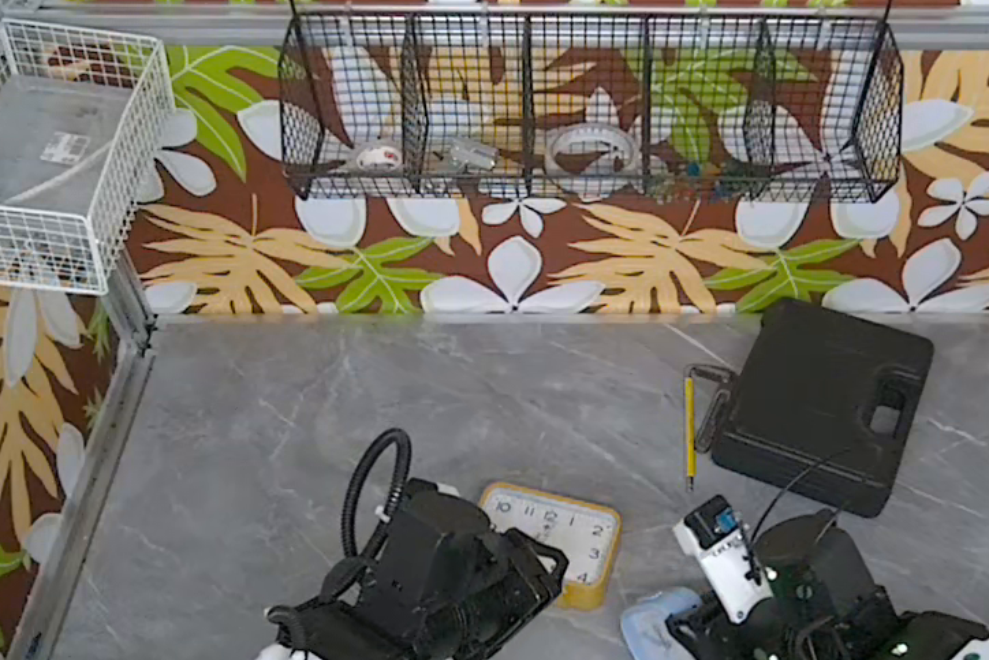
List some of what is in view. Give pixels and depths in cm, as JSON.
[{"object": "yellow pencil", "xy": [691, 398], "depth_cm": 115.0}, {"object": "black plastic tool case", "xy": [820, 405], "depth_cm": 106.9}, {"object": "black wire basket", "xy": [415, 86], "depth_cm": 98.1}]
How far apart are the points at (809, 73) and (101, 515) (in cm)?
85.9
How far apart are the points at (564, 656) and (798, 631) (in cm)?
33.6
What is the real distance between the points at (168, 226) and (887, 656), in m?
0.918
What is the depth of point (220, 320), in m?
1.264
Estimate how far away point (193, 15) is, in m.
0.951
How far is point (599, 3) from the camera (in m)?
0.948
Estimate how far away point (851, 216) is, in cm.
115.1
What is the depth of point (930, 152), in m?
1.087
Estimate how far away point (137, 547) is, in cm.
103.2
